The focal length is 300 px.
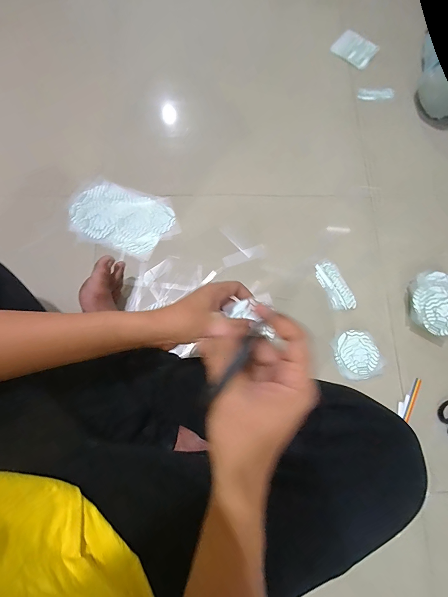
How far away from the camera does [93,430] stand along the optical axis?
441mm

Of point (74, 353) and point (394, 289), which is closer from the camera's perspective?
point (74, 353)

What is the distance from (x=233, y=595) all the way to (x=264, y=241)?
53.7 centimetres

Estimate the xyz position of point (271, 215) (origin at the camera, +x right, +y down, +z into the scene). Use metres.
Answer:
(0.101, -0.177, 0.647)

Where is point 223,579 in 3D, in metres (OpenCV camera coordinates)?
(-0.001, 0.242, 0.252)

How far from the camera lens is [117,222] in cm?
63.9

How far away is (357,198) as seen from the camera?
67.2 centimetres

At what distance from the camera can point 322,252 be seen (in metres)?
0.630

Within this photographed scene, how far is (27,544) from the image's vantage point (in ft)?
0.884

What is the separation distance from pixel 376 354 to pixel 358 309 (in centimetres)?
9.6

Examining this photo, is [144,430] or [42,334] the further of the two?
[144,430]

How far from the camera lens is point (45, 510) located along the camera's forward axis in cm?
29.5

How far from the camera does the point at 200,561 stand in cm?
27.1

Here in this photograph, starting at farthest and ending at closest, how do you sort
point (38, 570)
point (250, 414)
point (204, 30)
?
point (204, 30) → point (38, 570) → point (250, 414)

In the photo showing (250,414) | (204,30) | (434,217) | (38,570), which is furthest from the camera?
(204,30)

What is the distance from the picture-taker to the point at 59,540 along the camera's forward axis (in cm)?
29.3

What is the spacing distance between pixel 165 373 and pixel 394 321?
0.459 m

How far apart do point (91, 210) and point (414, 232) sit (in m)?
0.738

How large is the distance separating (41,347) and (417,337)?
63.8 cm

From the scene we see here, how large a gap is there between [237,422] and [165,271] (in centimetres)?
44.2

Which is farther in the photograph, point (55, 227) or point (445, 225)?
point (445, 225)

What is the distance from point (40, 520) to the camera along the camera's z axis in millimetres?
289

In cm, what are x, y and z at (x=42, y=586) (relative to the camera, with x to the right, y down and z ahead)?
(-16.0, 25.4, 25.6)
